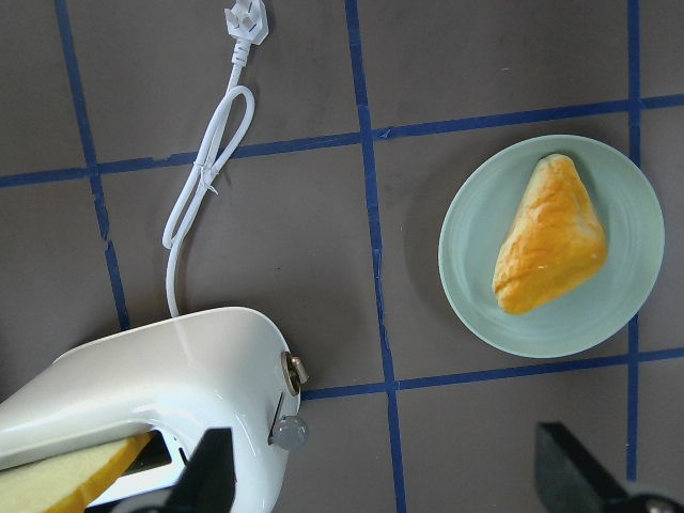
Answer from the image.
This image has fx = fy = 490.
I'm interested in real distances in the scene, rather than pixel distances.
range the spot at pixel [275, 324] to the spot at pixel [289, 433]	15 cm.
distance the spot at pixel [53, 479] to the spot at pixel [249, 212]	25 cm.
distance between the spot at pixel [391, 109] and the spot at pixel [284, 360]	24 cm.
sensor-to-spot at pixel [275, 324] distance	47 cm.
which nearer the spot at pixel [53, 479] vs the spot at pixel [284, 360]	The spot at pixel [53, 479].
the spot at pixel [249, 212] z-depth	45 cm.
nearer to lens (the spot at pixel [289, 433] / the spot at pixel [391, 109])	The spot at pixel [289, 433].
